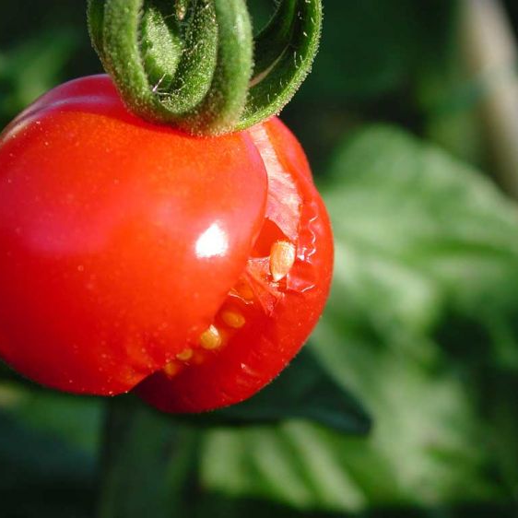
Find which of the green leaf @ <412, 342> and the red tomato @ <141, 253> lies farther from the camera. the green leaf
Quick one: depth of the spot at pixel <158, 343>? 10.8 centimeters
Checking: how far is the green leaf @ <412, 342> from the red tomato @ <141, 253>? 9.6 centimeters
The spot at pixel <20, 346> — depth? 10.7 centimeters
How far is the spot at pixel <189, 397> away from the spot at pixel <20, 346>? 1.5 centimeters
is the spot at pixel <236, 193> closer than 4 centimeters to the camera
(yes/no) no
